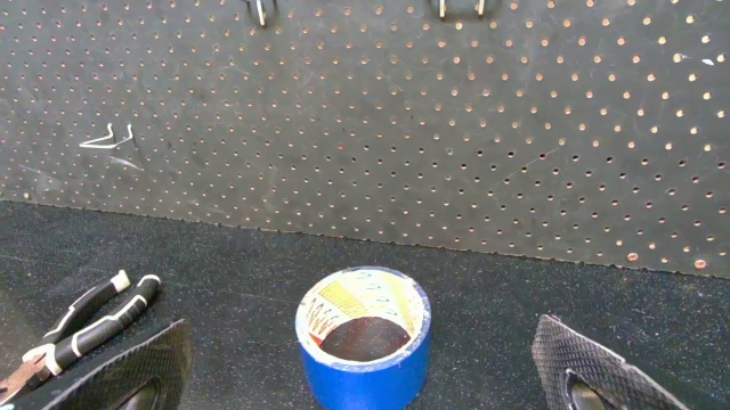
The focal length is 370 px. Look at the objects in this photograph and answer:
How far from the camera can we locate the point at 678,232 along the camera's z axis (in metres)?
0.314

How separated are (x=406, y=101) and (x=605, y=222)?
0.670 ft

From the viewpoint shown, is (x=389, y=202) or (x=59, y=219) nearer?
(x=389, y=202)

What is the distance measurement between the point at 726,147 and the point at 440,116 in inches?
8.39

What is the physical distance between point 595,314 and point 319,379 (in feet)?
0.734

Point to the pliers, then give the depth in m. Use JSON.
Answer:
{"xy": [79, 334], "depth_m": 0.288}

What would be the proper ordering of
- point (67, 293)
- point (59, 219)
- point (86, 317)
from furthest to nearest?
point (59, 219), point (67, 293), point (86, 317)

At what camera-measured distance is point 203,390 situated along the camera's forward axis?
0.257m

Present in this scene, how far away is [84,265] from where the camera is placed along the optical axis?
387 mm

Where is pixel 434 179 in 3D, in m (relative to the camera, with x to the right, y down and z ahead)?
(0.066, -0.027, 0.350)

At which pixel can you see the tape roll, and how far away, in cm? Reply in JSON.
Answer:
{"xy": [364, 337], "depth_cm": 28.9}

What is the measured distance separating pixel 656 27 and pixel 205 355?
0.403 metres

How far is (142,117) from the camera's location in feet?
1.327

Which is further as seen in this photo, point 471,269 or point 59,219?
point 59,219

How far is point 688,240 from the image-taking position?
315 millimetres

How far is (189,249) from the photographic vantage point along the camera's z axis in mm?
403

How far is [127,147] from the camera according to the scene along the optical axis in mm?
428

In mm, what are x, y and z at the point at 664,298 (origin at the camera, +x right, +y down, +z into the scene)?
(249, 75, 306)

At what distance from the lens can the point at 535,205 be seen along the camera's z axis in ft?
1.101
